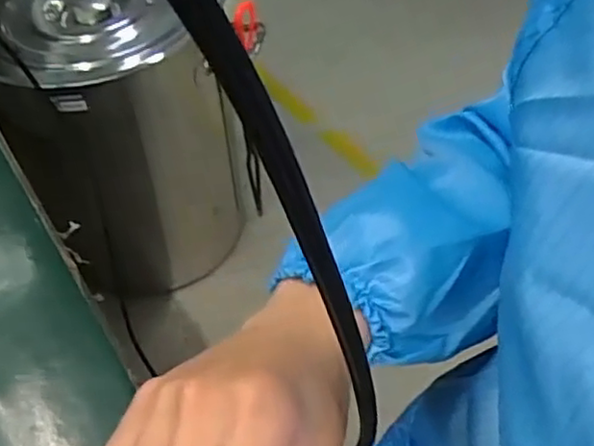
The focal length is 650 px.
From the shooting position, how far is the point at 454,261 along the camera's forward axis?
304 mm

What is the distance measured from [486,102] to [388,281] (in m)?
0.153

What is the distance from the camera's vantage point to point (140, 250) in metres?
1.218

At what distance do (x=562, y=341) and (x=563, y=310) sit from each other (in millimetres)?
10

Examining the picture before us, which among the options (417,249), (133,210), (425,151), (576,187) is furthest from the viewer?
(133,210)

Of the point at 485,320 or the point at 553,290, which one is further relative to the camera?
the point at 485,320

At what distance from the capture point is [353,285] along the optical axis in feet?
0.959

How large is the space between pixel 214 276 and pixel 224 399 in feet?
3.218

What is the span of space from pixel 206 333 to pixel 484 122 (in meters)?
0.837

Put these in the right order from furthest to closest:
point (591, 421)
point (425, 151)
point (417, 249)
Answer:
1. point (425, 151)
2. point (417, 249)
3. point (591, 421)

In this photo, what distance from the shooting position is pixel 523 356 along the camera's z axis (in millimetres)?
230

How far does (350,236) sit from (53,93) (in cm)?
65.6

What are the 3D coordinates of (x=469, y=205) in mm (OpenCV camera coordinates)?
(87, -9, 339)

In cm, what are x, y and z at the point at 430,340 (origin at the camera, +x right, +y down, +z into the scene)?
(6.3, 5.7, 31.7)

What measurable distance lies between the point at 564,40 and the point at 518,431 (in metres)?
0.134

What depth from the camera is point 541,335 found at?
22.2cm

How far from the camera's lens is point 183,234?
1.276 meters

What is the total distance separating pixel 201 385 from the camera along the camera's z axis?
0.729ft

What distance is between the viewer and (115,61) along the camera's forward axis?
2.836 ft

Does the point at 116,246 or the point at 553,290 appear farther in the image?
the point at 116,246

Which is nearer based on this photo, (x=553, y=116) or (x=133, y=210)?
(x=553, y=116)

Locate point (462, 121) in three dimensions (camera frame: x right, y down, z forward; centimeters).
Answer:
(9.9, -6.1, 40.5)

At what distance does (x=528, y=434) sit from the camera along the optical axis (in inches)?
8.92
